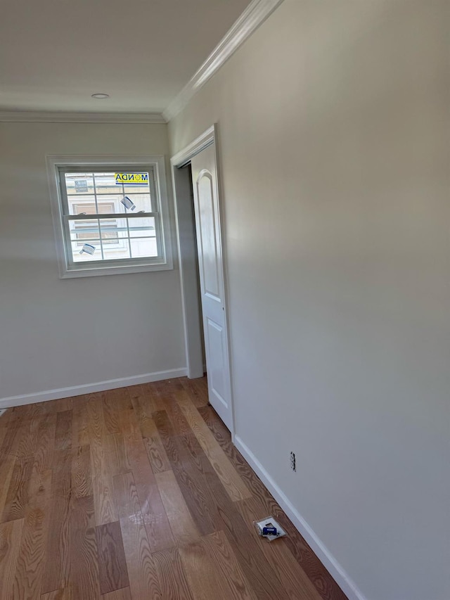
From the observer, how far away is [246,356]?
2604 millimetres

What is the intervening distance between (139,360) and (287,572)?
8.66ft

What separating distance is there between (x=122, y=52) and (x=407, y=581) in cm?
284

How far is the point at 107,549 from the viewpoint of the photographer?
2.07 metres

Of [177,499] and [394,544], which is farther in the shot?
[177,499]

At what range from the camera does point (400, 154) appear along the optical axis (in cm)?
120

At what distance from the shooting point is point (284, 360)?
2092 mm

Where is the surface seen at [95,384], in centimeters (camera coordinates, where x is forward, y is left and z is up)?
(403, 127, -83)

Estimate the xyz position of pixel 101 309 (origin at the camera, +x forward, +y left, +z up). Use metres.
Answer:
(3.95, 1.19, -0.09)

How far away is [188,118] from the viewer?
3.25 metres

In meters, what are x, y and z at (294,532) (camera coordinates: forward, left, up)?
(2.09, -0.36, -1.18)

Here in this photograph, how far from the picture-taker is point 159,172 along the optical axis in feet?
13.1

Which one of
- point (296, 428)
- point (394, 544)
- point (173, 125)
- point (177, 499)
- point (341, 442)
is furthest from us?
point (173, 125)

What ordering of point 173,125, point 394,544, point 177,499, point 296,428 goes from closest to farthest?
point 394,544, point 296,428, point 177,499, point 173,125

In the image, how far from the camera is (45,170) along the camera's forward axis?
142 inches

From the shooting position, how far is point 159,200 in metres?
4.05

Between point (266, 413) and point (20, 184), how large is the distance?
2.86 m

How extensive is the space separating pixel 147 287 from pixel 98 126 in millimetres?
1531

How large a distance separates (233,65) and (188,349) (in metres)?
2.66

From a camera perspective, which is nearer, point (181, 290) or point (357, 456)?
point (357, 456)

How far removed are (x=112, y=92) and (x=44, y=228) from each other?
1.34 m

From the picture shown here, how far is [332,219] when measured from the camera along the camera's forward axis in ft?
5.12

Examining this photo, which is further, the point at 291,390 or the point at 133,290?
the point at 133,290
